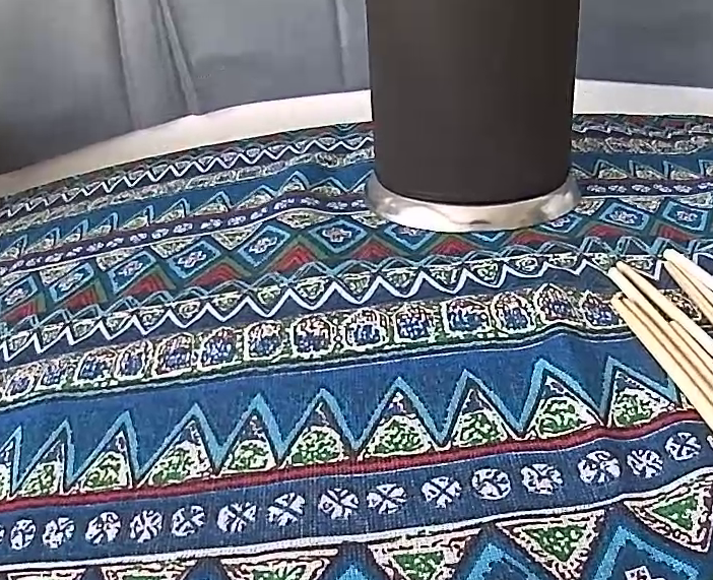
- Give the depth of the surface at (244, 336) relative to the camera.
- Roughly 23.7cm.
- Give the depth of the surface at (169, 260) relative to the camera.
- Roughly 31.3cm.
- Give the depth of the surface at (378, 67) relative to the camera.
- Roughly 29.9cm.
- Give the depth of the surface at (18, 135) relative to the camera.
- Roughly 58.4cm.
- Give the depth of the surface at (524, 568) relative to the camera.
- Roughly 13.7cm.
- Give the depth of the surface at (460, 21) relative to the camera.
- Roughly 25.8cm.
